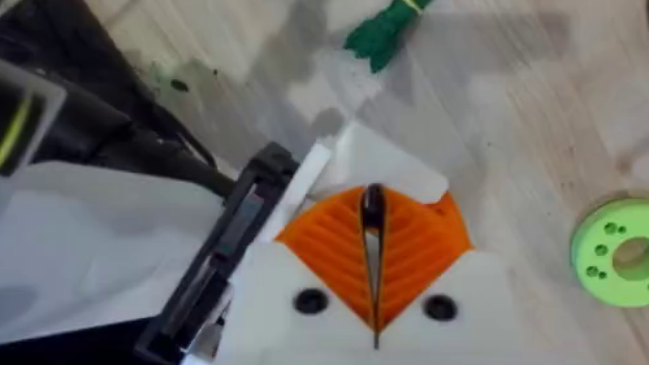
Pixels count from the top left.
which one closer to camera, the surface at (381, 147) or the surface at (12, 35)? Tell me briefly.
Answer:
The surface at (381, 147) is the nearer one.
Please report how much more distance separates the camera from the surface at (582, 250) than from the surface at (204, 289). Answer in cm. Tell me briefly.
Answer:
The surface at (582, 250) sits 14.6 cm further back.
What's the straight distance from the surface at (381, 147) over to the surface at (582, 250), in cm? Tell me briefly.
Answer:
roughly 24.5 cm
What's the distance from my viewpoint to the surface at (312, 96), in cm? Tell me briefly.
Answer:
37.3 cm from the camera.
Based on this photo, what's the distance between the surface at (576, 55) and the surface at (406, 59), in cm? Tell me briefly.
Answer:
I get 12.5 cm.
